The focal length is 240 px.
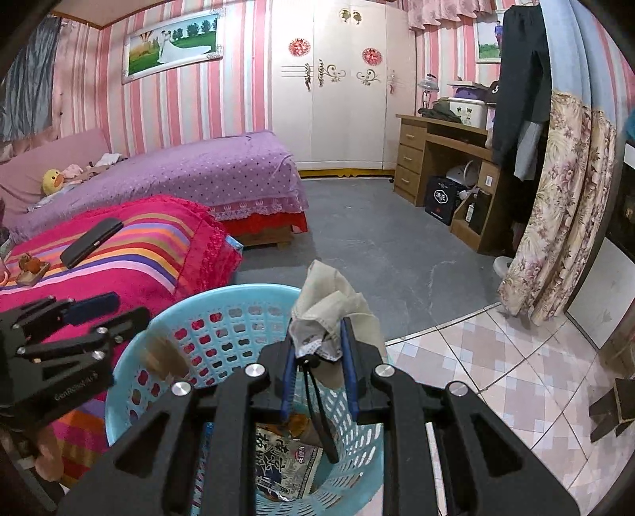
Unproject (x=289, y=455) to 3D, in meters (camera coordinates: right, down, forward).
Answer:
(-0.040, 0.264, 0.252)

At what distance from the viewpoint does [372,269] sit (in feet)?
3.744

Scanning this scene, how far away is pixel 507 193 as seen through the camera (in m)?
1.057

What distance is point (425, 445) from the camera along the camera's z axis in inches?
1.63

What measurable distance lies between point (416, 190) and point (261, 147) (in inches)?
49.64

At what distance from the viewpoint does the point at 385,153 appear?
2449 millimetres

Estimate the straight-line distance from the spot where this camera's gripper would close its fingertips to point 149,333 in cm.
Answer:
18.3

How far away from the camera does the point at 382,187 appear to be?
225.4 cm

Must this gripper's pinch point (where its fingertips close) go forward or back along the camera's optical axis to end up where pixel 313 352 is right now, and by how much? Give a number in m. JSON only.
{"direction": "back", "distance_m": 0.033}

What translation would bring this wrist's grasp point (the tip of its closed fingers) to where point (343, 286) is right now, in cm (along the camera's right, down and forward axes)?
(1.2, -2.2, 0.4)

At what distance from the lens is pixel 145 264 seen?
0.293m

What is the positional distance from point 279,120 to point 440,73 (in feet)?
5.662

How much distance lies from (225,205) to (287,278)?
17.02 inches

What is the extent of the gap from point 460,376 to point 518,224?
1.062 metres

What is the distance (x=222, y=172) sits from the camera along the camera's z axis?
0.946m

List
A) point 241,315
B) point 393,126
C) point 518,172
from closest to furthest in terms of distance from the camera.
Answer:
point 241,315 → point 518,172 → point 393,126

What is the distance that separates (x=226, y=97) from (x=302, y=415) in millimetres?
3057

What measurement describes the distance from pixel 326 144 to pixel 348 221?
1.162m

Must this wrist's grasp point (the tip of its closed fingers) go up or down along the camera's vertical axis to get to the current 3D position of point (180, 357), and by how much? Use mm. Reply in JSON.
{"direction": "down", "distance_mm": 71}

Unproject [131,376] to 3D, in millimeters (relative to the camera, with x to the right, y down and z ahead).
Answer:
(-174, 108, 158)

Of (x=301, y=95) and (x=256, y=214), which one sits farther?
(x=301, y=95)

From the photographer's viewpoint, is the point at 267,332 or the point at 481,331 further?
the point at 481,331

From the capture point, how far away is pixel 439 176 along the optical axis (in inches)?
65.91

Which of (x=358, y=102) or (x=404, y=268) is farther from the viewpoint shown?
(x=358, y=102)

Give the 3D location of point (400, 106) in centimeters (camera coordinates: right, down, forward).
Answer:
(89.4, -168.8, 218.1)

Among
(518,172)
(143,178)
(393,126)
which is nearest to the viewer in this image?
(518,172)

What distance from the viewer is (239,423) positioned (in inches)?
1.97
